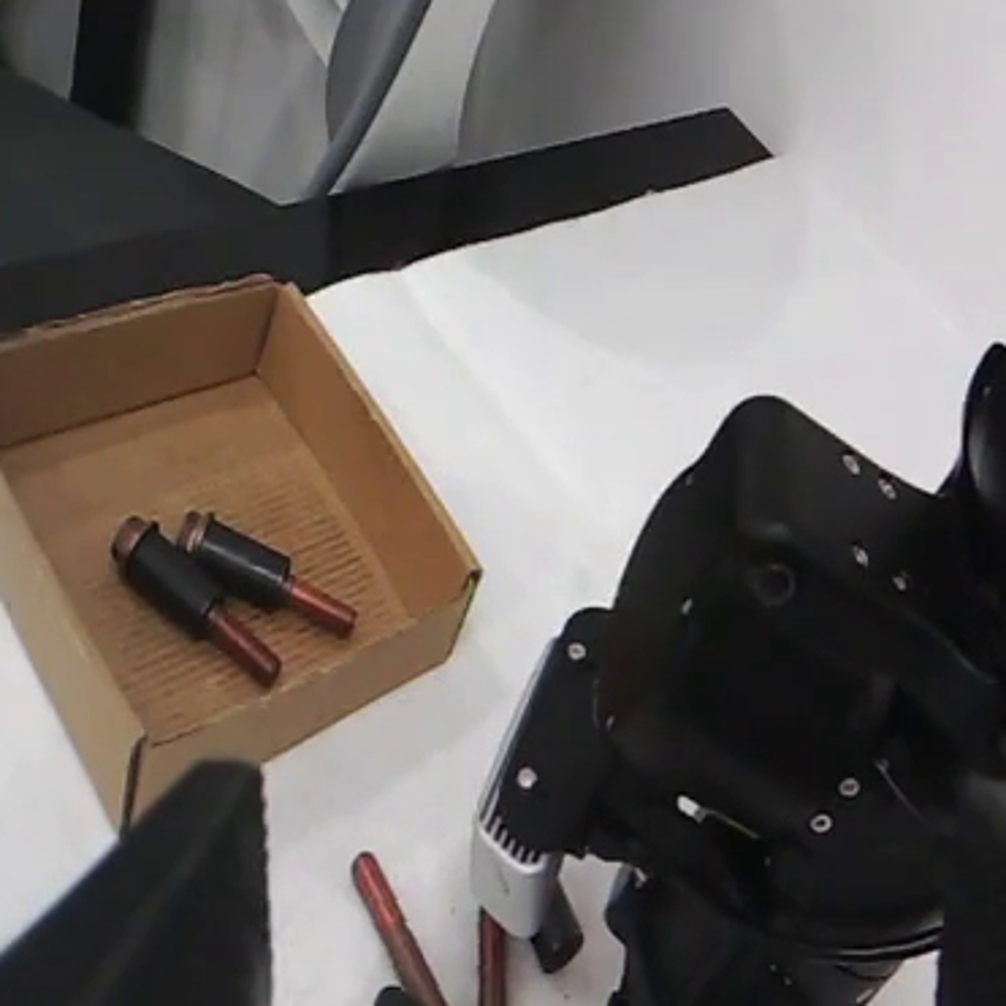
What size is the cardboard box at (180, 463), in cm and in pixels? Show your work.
Real size ~ 16.3 cm
Edges: (105, 313), (315, 733)
Apparent size = sqrt((315 - 105)**2 + (733 - 313)**2) = 470 px
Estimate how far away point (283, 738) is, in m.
0.425
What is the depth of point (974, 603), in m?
0.234
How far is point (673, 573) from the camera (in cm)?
24.3
